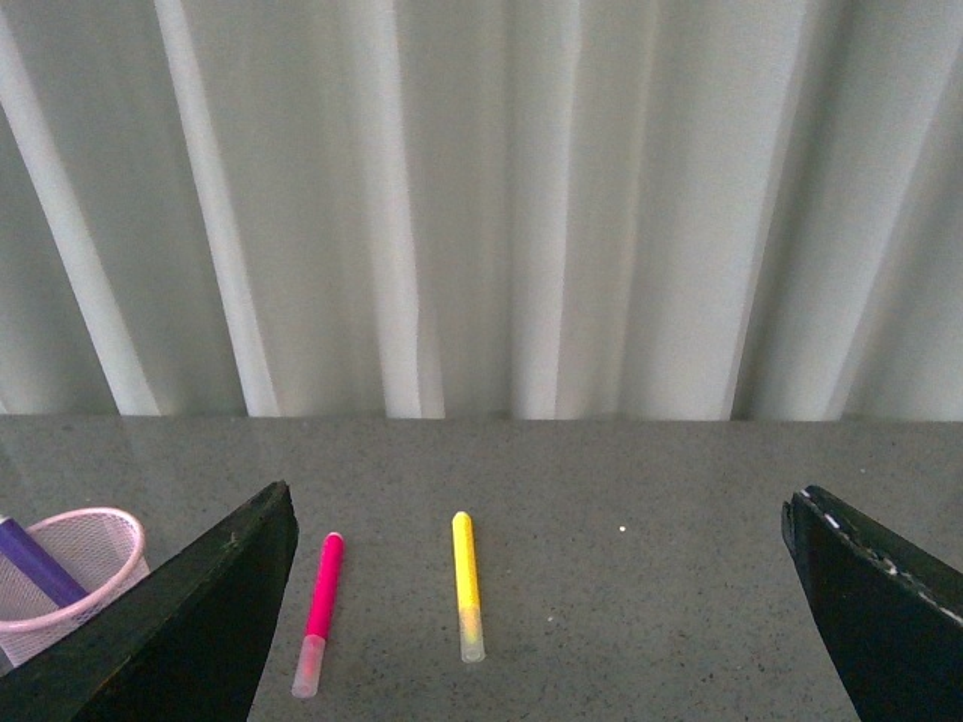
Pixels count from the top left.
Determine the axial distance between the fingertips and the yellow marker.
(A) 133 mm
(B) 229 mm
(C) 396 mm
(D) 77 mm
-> B
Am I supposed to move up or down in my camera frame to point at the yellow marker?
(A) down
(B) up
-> A
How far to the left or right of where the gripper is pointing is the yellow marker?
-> Left by 20 mm.
